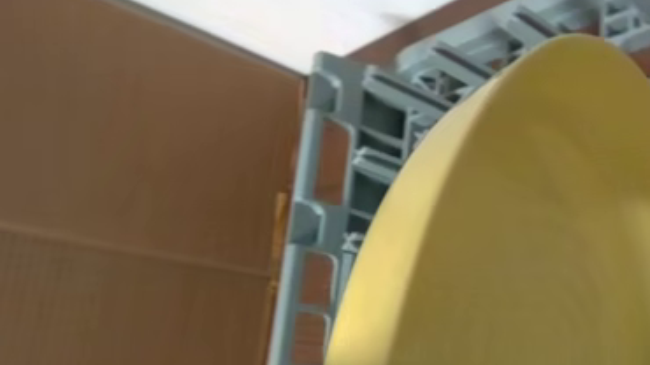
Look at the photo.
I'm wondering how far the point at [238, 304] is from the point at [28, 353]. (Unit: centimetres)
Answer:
Estimated: 18.4cm.
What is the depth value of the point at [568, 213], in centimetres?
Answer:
Estimated at 15.3cm.
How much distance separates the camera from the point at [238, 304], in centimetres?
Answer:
Roughly 54.6cm.
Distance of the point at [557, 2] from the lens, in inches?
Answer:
It's roughly 13.1in from the lens.
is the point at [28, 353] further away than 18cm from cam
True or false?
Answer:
True.
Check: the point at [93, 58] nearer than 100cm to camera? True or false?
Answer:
True.
